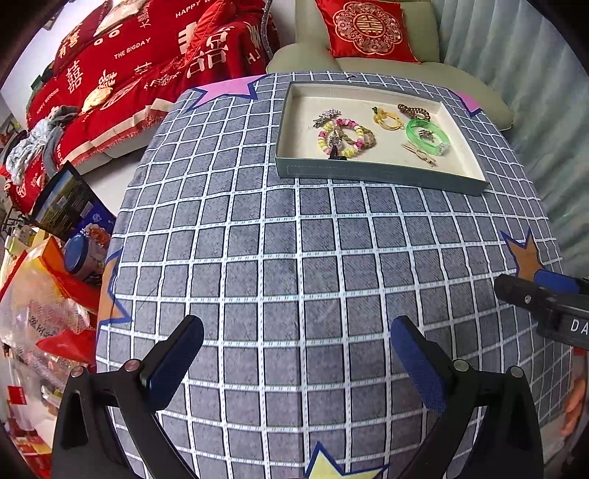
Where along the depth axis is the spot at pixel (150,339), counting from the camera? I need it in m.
0.200 meters
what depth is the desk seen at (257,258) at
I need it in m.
0.229 meters
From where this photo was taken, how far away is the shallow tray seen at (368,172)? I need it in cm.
24.5 centimeters
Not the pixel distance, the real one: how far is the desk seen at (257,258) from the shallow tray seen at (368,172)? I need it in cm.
15.9 centimeters
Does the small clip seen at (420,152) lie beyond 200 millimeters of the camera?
yes
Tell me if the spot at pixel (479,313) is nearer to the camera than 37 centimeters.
yes
